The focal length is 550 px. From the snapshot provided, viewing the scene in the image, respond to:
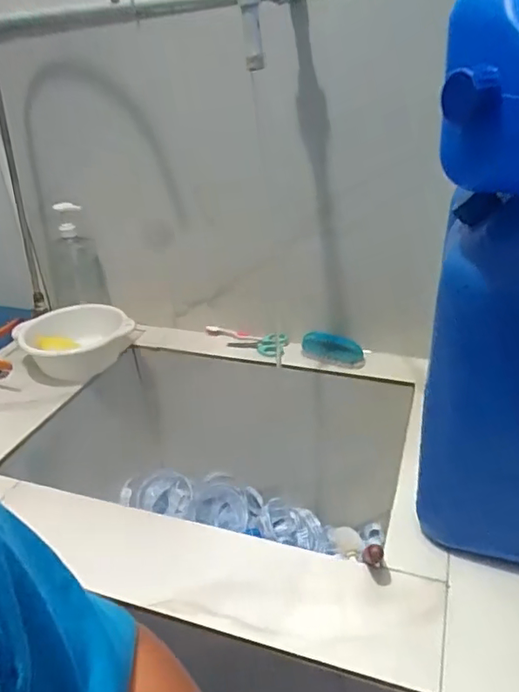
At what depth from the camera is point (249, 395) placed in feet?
3.71

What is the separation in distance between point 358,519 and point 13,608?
104.2 centimetres

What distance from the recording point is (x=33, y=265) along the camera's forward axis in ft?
3.76

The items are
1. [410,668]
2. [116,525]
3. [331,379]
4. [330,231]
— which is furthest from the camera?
[331,379]

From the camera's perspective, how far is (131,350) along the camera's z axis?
1.18 meters

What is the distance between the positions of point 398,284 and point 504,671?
63.3 cm

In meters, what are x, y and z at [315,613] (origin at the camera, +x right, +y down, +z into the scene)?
(0.061, 0.289, 0.590)

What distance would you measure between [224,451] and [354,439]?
0.30m

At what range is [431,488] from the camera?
0.65m

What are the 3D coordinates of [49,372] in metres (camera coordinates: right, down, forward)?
(-0.405, 0.051, 1.049)

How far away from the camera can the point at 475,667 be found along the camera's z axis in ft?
1.73

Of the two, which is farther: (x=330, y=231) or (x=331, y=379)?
(x=331, y=379)

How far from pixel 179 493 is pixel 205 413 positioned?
0.631 ft

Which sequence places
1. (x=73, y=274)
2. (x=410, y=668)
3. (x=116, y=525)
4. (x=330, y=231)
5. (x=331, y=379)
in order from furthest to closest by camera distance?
(x=73, y=274) → (x=331, y=379) → (x=330, y=231) → (x=116, y=525) → (x=410, y=668)

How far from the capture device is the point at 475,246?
1.639 feet

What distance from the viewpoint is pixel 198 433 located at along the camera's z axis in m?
1.23

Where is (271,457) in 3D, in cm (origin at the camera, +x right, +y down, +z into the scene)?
(2.6, 24.9, 121.1)

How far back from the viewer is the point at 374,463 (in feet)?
3.74

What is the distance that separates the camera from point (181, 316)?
1204 mm

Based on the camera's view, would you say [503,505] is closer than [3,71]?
Yes

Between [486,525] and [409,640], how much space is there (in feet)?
0.48

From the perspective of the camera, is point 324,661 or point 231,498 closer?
point 324,661

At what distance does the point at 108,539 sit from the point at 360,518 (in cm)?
67.3
